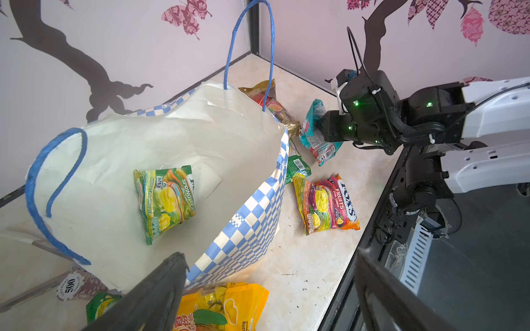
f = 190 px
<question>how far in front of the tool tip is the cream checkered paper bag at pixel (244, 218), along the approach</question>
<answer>9cm</answer>
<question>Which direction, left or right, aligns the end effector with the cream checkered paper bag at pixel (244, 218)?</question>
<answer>left</answer>
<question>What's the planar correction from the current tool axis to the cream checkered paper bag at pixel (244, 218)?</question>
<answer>left: 3cm; down: 6cm</answer>
